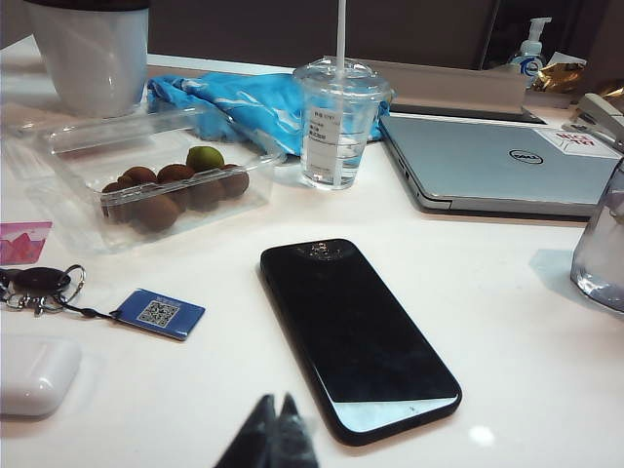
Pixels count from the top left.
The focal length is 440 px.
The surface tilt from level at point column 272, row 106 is 12°.
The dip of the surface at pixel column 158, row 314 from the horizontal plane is 1°.
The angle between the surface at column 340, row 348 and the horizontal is 1°.
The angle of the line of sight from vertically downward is 56°.
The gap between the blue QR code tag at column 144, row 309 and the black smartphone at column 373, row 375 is 4.7 cm.
